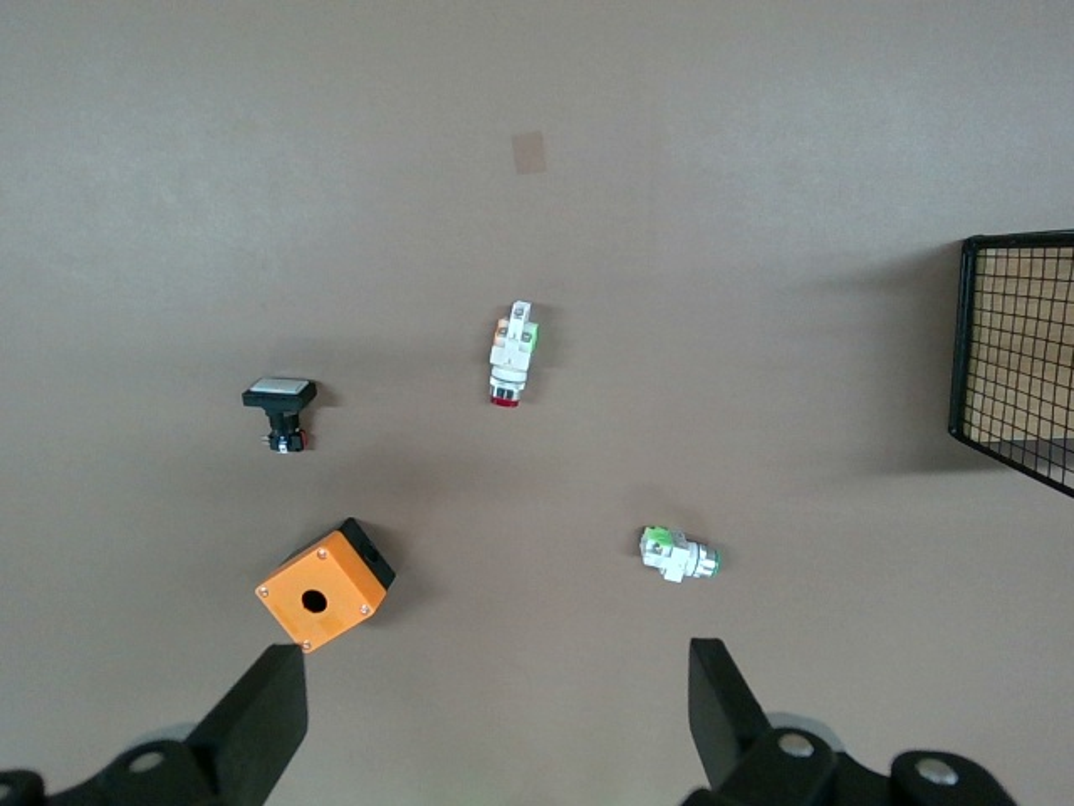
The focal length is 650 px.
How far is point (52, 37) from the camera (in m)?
0.50
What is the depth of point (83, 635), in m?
0.63
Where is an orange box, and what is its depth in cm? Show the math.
Pixel: (333, 583)
Edge pixels: (302, 551), (354, 623)
Apparent size = sqrt((354 - 302)^2 + (623 - 551)^2) = 89 px
True size: about 7.3 cm
Depth = focal length * true size / apparent size = 650 * 7.3 / 89 = 53.3 cm
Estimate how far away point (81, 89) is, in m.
0.51
